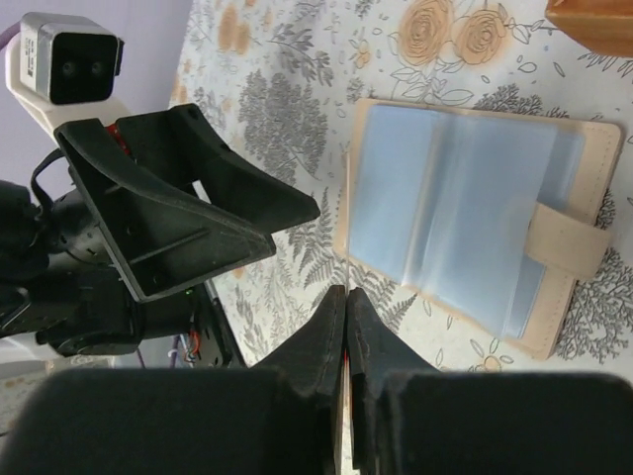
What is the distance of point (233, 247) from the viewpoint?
224mm

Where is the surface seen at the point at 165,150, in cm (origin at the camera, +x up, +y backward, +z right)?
(5.5, -28.2, -9.6)

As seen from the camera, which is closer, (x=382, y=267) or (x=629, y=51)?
(x=629, y=51)

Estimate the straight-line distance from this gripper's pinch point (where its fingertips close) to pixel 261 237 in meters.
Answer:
0.08

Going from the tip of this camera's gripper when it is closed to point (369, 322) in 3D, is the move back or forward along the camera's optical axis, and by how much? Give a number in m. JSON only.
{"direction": "back", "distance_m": 0.045}

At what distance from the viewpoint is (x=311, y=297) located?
33.4 cm

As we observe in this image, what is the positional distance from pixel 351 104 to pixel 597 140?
16.5cm

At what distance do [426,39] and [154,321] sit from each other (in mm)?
393

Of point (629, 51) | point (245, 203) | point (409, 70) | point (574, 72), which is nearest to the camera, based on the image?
point (629, 51)

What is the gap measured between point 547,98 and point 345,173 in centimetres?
14.3

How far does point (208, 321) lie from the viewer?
0.48 metres

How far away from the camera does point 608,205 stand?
0.16 metres

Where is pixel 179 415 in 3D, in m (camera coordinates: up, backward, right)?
(-0.013, -0.032, -0.010)

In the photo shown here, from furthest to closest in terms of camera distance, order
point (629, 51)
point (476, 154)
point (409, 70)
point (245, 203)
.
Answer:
point (245, 203), point (409, 70), point (476, 154), point (629, 51)

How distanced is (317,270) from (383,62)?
153 mm

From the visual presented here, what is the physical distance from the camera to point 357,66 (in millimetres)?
286

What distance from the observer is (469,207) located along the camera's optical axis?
0.20 m

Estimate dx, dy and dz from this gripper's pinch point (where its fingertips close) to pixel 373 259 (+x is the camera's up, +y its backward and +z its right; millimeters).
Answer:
(6, -111, 24)

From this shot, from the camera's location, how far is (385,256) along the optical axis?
0.25m

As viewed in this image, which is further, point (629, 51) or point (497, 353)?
point (497, 353)

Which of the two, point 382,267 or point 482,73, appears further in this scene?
point 382,267

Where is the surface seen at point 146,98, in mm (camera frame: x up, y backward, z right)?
(198, -629, -240)

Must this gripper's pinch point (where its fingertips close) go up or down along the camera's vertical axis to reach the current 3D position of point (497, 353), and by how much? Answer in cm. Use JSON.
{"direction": "down", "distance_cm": 3.7}

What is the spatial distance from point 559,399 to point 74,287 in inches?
14.72

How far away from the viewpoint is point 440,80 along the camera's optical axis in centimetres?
23.0

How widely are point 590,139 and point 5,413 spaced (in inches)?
97.81

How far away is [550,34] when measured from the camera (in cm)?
18.0
